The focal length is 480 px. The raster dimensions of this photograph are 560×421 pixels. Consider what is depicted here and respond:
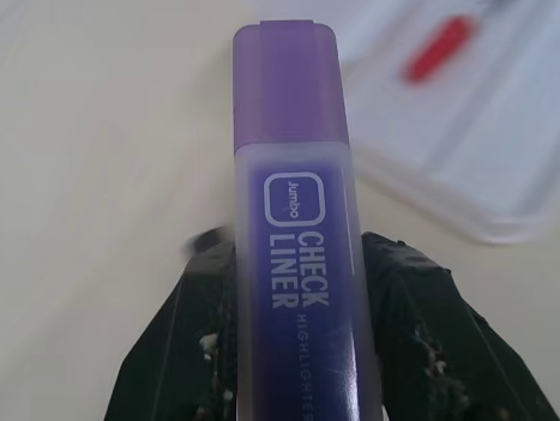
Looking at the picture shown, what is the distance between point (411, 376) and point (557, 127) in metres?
0.165

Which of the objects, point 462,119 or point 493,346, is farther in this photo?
point 462,119

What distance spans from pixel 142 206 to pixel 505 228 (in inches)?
5.53

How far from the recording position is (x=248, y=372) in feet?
0.252

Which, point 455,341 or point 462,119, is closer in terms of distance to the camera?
point 455,341

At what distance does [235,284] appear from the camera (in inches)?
3.25

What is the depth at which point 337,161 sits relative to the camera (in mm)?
92

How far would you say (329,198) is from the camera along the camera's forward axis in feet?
0.287

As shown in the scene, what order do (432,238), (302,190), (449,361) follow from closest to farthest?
(449,361) → (302,190) → (432,238)

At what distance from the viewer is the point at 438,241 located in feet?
0.576

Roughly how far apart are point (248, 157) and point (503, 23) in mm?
172

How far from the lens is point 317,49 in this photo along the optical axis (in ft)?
0.345

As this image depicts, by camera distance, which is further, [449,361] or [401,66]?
[401,66]

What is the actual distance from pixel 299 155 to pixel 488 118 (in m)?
0.132

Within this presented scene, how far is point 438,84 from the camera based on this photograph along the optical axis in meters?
0.200

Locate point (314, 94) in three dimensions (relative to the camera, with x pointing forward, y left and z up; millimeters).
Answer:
(99, -7, 24)

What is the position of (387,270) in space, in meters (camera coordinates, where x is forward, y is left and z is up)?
(0.079, -0.018, -0.010)

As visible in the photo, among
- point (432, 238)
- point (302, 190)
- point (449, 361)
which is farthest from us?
point (432, 238)

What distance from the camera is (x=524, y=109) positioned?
19.5cm

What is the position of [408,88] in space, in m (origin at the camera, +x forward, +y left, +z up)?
(0.200, -0.053, 0.051)

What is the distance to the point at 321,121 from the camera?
9.6 centimetres

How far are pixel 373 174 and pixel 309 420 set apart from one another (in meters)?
0.127

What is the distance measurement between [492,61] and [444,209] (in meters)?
0.073
